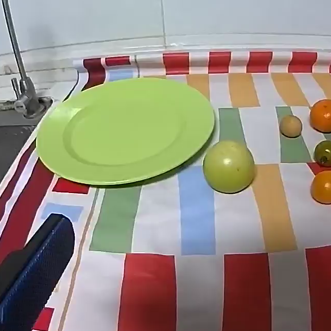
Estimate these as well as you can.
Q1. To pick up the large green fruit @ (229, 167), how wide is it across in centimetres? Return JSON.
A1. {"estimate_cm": 4.8}

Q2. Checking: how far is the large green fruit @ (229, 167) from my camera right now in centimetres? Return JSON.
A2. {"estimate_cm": 28.4}

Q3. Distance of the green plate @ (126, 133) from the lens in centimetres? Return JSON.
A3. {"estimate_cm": 38.0}

